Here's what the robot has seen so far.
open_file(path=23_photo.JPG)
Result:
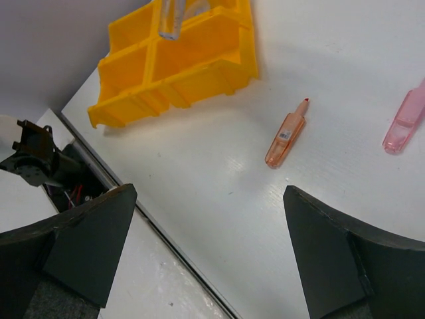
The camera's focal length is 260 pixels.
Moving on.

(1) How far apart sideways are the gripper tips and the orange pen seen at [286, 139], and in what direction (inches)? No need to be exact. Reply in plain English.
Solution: About 4 in right.
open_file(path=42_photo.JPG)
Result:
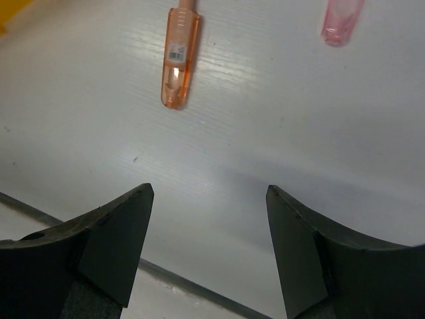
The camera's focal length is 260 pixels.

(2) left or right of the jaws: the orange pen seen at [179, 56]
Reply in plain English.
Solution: Left, I think.
